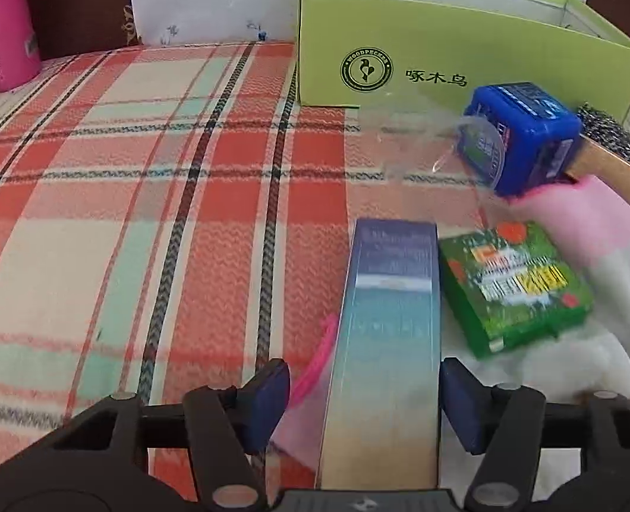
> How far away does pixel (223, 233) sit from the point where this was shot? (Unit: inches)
9 inches
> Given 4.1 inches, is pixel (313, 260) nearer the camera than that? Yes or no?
No
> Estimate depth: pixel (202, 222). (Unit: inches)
9 inches
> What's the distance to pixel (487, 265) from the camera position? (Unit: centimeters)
20 centimeters
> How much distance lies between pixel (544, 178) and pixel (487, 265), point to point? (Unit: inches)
4 inches
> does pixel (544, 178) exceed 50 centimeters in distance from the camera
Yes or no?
No
